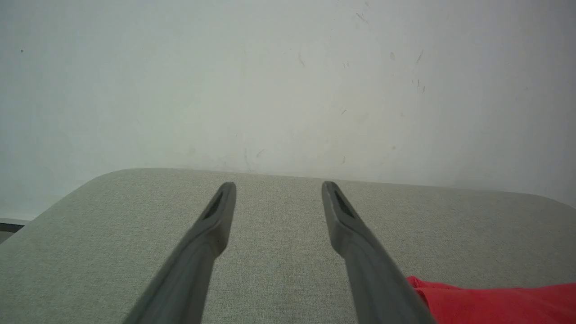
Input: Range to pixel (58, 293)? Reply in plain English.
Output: Judging by eye, pixel (58, 293) is 20.3 cm from the camera.
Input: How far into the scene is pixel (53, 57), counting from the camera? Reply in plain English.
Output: The camera is separated from pixel (53, 57) by 48.8 cm.
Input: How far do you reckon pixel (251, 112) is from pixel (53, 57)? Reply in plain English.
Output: As the crow flies, pixel (251, 112) to pixel (53, 57) is 47.8 cm.
